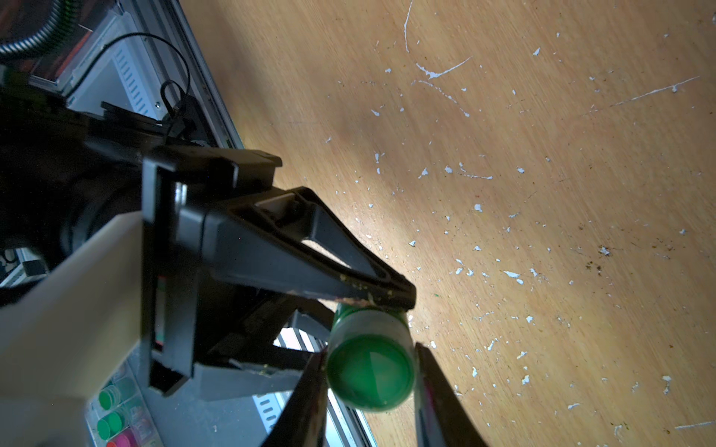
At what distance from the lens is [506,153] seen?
0.836ft

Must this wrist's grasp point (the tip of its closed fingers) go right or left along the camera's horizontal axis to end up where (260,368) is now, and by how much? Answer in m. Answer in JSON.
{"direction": "left", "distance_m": 0.042}

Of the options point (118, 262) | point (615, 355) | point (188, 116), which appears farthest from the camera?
point (188, 116)

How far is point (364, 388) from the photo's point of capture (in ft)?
0.274

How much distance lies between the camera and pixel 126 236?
0.082 meters

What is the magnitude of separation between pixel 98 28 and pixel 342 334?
0.660 metres

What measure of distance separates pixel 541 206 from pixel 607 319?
114mm

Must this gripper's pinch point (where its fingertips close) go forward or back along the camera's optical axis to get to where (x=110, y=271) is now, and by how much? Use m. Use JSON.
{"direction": "back", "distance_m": 0.018}

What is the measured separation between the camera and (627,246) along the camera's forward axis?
229 mm

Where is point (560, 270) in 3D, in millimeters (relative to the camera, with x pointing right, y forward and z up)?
(195, 246, -45)

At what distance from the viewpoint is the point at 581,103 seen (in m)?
0.234

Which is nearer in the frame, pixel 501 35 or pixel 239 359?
pixel 239 359

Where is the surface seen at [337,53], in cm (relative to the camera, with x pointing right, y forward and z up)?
(-3.0, 30.4, 19.1)

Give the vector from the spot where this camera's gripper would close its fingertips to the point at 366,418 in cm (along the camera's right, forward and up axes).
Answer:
(0.5, 22.2, -18.3)

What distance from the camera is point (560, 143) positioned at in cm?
24.1

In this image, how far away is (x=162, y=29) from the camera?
0.385 metres

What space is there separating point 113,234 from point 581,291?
0.339 metres

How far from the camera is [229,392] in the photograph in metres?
0.102

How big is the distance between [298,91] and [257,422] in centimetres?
43.8

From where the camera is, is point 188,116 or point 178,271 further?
point 188,116

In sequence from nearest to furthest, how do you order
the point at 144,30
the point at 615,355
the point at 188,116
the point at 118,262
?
the point at 118,262
the point at 615,355
the point at 188,116
the point at 144,30

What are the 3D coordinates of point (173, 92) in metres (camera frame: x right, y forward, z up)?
(-0.288, 0.380, 0.183)

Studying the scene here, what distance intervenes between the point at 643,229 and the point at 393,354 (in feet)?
0.934

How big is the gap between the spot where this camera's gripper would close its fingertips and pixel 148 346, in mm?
85

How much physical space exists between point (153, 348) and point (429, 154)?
10.43 inches

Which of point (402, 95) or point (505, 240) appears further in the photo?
point (402, 95)

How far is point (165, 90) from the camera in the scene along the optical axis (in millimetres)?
362
